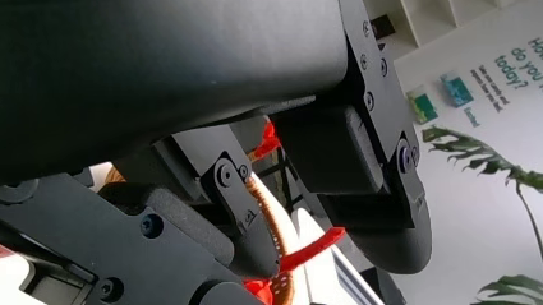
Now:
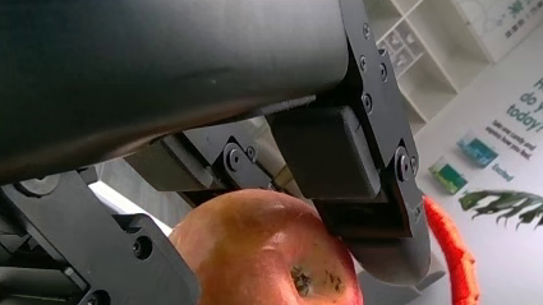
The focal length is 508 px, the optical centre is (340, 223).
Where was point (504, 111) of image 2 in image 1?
[492, 59]
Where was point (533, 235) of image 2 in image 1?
[475, 181]
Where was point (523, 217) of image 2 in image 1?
[471, 162]
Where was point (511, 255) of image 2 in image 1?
[453, 194]
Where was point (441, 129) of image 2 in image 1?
[429, 58]
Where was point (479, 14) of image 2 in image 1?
out of view
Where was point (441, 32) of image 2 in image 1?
out of view
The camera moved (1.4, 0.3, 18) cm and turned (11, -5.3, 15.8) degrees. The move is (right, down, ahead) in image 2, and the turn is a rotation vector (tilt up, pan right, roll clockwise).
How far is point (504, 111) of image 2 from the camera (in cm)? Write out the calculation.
Same point in image 1: (492, 59)
Lens distortion: small
Corrected for the turn = (492, 59) rotated by (-11, 5.3, -15.8) degrees = (498, 117)
Parallax in x = 498 − 504 = -6 px, too small to triangulate
Estimated depth ≈ 366.8 cm
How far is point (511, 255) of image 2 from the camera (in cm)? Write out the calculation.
Same point in image 1: (453, 194)
Lens distortion: small
Corrected for the turn = (453, 194) rotated by (-11, 5.3, -15.8) degrees = (504, 254)
Parallax in x = 504 − 511 = -7 px, too small to triangulate
Estimated depth ≈ 306.2 cm
